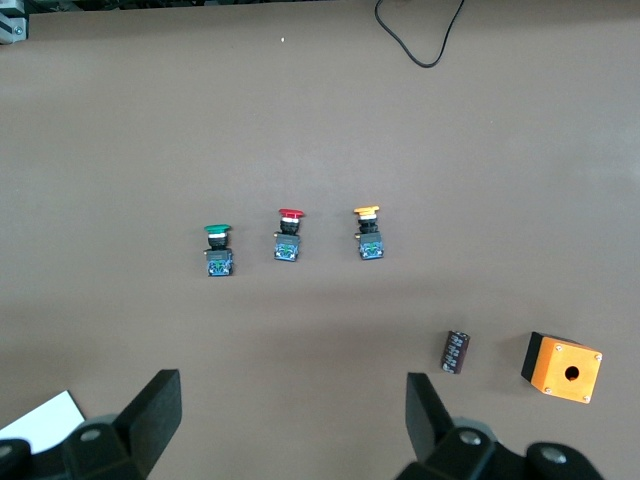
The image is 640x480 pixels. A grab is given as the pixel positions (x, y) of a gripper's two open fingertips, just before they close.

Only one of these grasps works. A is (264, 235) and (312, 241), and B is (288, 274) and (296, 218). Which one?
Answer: A

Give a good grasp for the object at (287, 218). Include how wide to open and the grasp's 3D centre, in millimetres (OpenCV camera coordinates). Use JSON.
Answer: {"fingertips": [[270, 232], [307, 238]], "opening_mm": 58, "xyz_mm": [-53, -10, 610]}

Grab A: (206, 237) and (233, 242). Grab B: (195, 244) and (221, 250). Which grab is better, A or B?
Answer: A

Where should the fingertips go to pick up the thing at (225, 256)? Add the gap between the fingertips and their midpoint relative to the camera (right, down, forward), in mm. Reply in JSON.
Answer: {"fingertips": [[203, 250], [239, 249]], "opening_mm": 57, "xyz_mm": [-160, 13, 612]}

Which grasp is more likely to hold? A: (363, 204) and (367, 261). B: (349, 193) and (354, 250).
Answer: A

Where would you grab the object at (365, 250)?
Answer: [[366, 204], [369, 261]]

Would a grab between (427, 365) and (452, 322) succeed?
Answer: No

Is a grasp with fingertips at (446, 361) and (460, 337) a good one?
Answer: No

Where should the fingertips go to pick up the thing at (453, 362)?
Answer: [[447, 375], [461, 325]]

